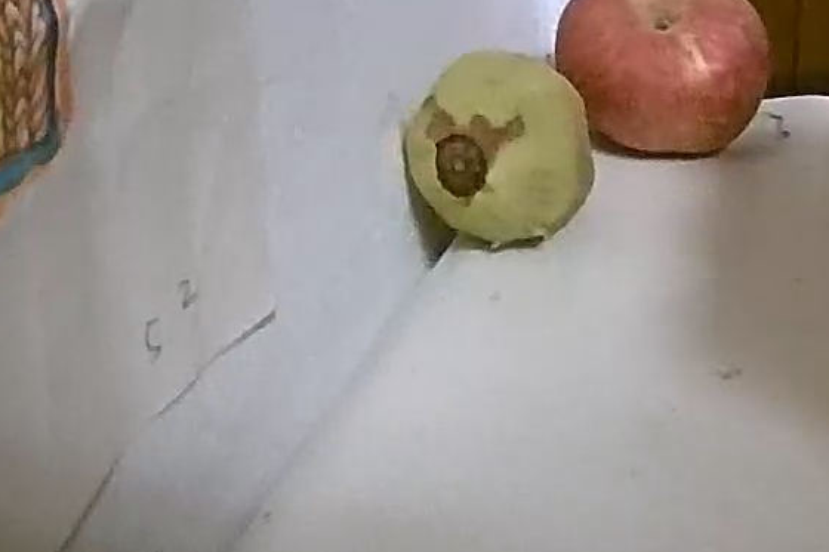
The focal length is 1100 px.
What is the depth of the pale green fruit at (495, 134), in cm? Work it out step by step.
True span ~ 5.3 cm
Edges: (489, 51), (505, 247)
Span in the image = sqrt((505 - 489)**2 + (247 - 51)**2) = 197 px
Depth = focal length * true span / span in the image = 1100 * 5.3 / 197 = 29.6 cm
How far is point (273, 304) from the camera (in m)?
0.216
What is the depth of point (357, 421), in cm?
23.4
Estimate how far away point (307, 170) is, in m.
0.225
